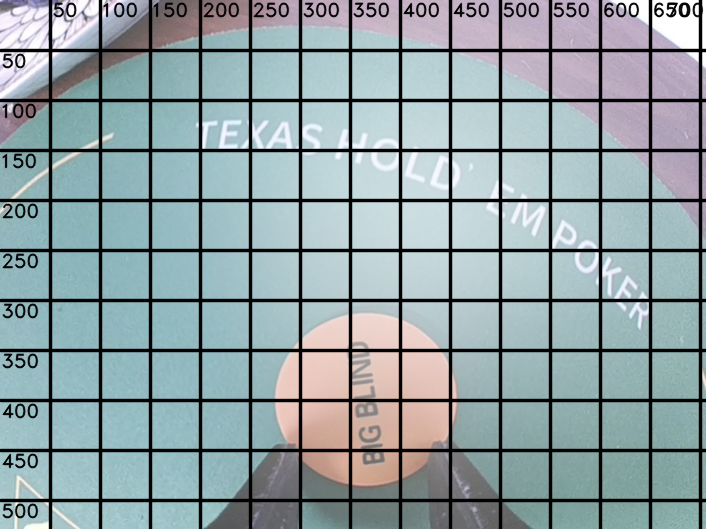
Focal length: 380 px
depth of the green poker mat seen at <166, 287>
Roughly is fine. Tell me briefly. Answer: The depth is 4 inches.
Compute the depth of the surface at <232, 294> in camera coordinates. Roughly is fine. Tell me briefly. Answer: Somewhere near 4 inches.
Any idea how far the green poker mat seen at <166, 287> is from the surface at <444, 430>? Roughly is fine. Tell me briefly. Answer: Close to 4 inches.
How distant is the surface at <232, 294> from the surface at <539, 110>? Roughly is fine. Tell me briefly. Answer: My estimate is 5 inches.
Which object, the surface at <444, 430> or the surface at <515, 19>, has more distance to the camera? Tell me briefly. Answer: I'd go with the surface at <515, 19>.
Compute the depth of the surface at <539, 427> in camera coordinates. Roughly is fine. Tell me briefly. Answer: 4 inches from the camera.
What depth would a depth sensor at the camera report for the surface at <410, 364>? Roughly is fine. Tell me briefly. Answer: I'd say 4 inches.
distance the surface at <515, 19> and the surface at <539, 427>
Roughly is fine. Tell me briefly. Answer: I get 6 inches.
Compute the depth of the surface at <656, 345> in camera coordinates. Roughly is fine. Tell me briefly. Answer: Roughly 4 inches from the viewpoint.
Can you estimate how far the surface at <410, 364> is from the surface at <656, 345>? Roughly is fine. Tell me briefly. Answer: The distance is about 4 inches.
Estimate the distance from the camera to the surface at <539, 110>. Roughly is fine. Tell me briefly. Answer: 4 inches.
